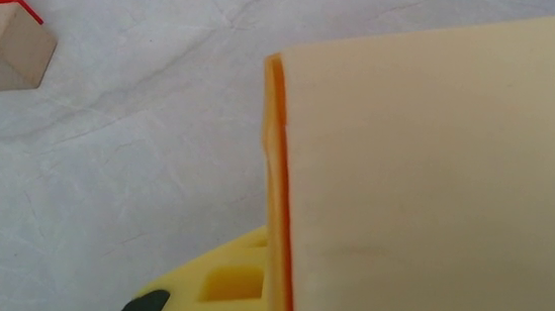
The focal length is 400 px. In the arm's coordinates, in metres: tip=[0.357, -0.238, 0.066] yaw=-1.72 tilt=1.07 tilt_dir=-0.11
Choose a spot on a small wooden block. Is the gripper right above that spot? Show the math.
Small wooden block: at (20, 47)
Where the gripper would land: (318, 285)
Gap right in the image ≈ -0.136 m
Gap up in the image ≈ 0.102 m
Image right, in the arm's axes = (cos(yaw), sin(yaw)) = (cos(-1.72), sin(-1.72)) = (-0.149, -0.989)
Image up, in the arm's axes = (-sin(yaw), cos(yaw)) = (0.989, -0.149)
Move = gap right × image right + gap up × image up = -0.136 × (-0.149, -0.989) + 0.102 × (0.989, -0.149) = (0.121, 0.119) m
Goal = tip + move = (0.357, -0.238) + (0.121, 0.119) = (0.478, -0.119) m
Distance to move = √(0.121² + 0.119²) = 0.170 m
Lined up (within 0.02 m)? 0.170 ≥ 0.02, so no
